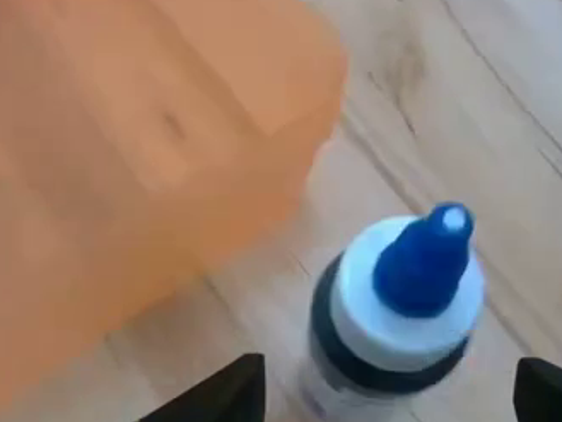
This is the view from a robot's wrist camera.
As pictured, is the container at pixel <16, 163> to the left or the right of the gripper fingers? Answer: left
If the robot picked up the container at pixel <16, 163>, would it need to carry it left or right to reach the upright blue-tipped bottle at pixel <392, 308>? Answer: right
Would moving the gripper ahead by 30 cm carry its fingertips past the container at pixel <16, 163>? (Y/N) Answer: Y
